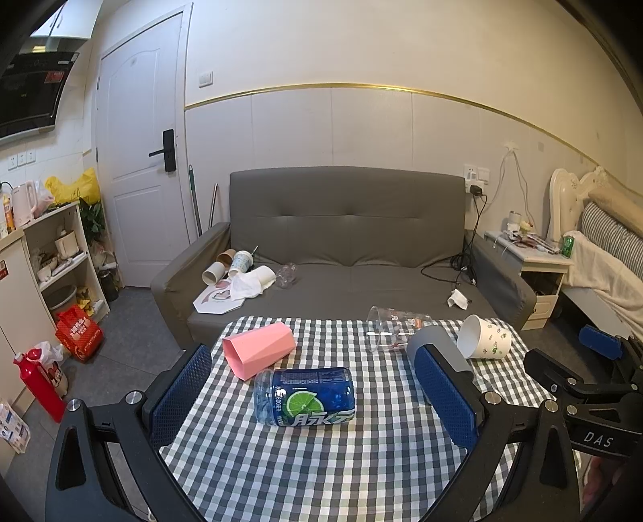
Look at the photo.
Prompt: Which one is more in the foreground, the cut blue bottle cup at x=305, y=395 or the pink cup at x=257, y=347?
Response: The closer one is the cut blue bottle cup.

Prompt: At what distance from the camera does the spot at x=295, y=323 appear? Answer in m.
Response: Around 0.446 metres.

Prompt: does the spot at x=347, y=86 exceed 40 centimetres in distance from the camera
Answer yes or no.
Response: Yes

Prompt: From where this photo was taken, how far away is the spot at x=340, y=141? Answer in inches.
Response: About 41.2 inches.

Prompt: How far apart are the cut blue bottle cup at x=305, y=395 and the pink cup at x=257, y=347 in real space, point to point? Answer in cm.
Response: 10.8 centimetres

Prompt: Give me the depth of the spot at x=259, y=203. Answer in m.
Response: The spot at x=259, y=203 sits about 1.115 metres away.

